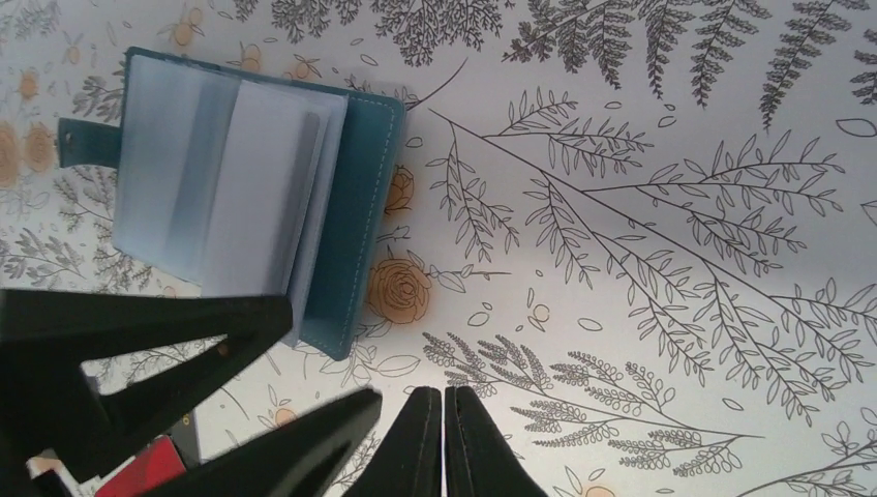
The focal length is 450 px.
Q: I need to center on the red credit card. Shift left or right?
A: left
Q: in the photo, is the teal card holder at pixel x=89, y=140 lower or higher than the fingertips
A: higher
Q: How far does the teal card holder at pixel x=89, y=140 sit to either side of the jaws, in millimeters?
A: left: 170 mm
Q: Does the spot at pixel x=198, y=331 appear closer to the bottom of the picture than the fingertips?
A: no
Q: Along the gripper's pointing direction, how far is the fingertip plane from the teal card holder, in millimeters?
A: 132 mm
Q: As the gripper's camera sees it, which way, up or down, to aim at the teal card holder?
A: up
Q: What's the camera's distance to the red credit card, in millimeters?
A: 243 mm
